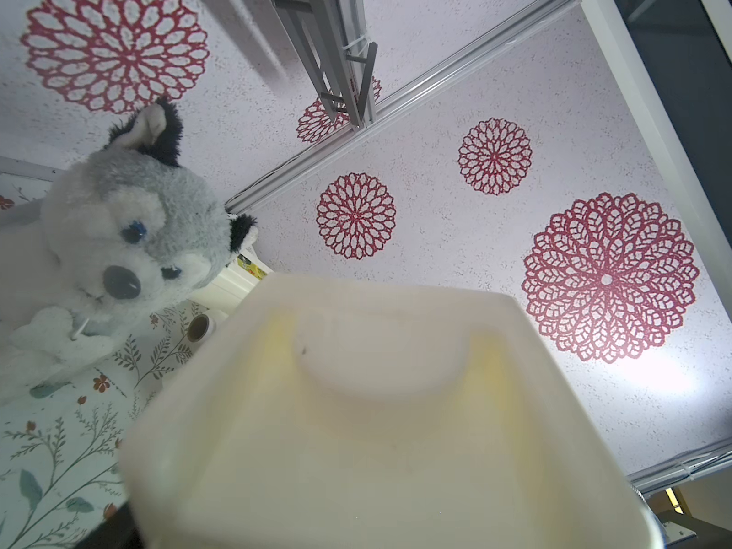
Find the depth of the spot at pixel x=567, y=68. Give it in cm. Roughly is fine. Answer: About 72 centimeters.
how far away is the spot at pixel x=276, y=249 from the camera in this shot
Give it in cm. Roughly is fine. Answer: About 86 centimeters.
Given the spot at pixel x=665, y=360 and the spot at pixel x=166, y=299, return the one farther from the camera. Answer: The spot at pixel x=665, y=360.
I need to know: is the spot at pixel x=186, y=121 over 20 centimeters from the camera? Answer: Yep.
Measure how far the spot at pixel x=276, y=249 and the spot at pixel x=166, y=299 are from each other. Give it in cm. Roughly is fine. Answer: About 64 centimeters.
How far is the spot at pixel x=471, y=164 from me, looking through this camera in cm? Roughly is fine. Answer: About 77 centimeters.
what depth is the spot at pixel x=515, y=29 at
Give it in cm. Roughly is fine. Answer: About 70 centimeters.
